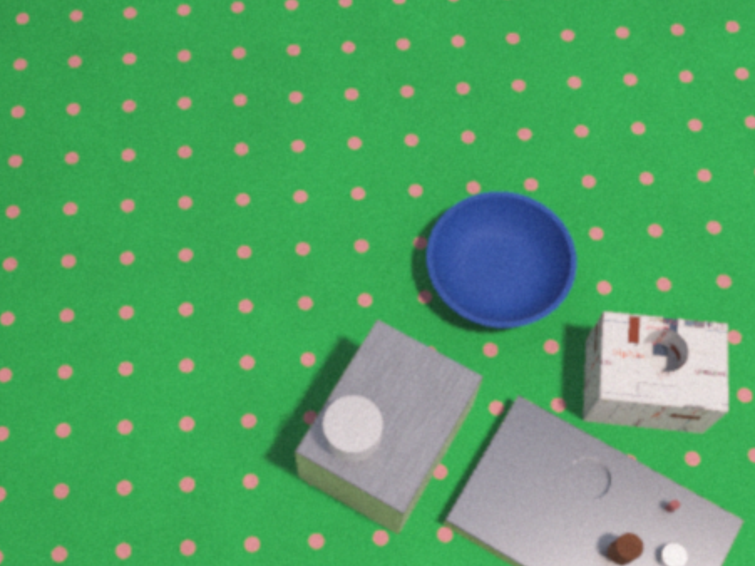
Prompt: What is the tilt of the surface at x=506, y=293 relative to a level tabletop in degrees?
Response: 0°

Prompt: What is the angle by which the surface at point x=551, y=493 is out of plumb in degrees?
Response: 90°

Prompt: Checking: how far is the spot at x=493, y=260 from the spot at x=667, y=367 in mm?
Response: 106 mm

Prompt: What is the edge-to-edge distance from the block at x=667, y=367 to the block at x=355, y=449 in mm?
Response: 57 mm

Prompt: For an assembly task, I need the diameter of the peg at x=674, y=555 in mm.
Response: 11 mm

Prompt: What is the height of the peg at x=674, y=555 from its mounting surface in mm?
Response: 7 mm

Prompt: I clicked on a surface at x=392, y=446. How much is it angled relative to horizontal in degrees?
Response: 0°

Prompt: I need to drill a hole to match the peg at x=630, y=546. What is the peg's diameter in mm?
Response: 13 mm

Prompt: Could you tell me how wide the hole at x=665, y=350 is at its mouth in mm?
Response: 22 mm

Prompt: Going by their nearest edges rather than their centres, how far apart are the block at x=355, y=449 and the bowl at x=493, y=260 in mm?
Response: 34 mm

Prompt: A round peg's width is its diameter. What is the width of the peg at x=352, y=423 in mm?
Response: 27 mm

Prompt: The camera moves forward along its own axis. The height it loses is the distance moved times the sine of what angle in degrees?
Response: 66°

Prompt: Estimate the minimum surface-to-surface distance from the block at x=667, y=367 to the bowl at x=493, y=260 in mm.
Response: 20 mm

